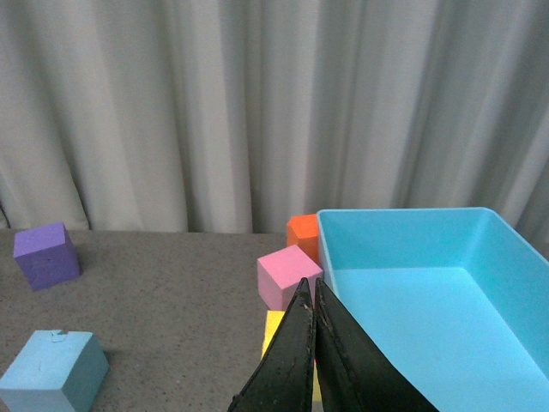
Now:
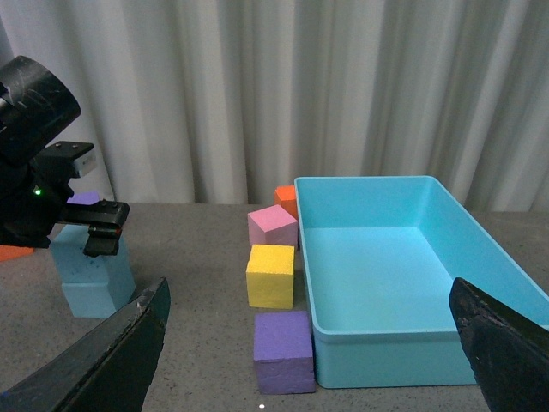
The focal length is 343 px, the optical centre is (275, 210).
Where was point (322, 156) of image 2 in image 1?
[342, 175]
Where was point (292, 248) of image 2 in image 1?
hidden
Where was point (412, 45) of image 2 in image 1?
[464, 40]
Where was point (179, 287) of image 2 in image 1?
[168, 364]
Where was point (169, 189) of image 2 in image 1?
[156, 216]
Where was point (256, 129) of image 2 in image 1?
[263, 142]
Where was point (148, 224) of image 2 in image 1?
[130, 263]
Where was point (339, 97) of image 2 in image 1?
[368, 104]
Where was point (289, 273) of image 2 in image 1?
hidden
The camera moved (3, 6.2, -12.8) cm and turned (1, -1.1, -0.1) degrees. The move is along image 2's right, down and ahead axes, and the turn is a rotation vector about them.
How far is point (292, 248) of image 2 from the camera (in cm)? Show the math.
Match in image 1: hidden, so can't triangulate
Estimated depth: about 47.2 cm
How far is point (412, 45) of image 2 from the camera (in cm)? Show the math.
Match in image 1: (464, 40)
Lens distortion: small
Corrected for the turn = (464, 40) rotated by (-1, 1.1, 0.1) degrees = (471, 46)
Disparity in x = 471 - 412 = 59 px
Pixels from centre = 471 - 275 = 196 px
Depth = (focal length * move right - pixels from centre * move ahead) / disparity = (343 * 3 - 196 * (-12.8)) / 59 = (1029 - (-2508.8)) / 59 = 3537.8 / 59 = 60.0 cm
